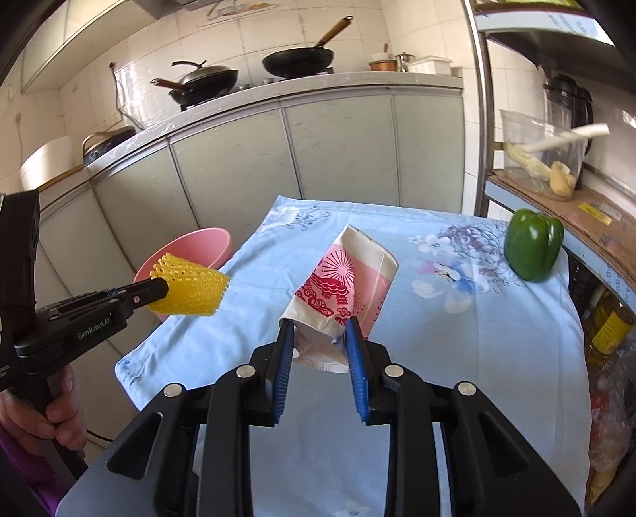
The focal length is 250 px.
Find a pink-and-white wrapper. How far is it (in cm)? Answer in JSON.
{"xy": [349, 282], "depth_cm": 14.3}
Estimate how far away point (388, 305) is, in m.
0.261
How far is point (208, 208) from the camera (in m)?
0.802
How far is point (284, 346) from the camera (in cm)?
9.6
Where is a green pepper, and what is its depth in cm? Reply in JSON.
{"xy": [520, 248], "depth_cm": 22.5}
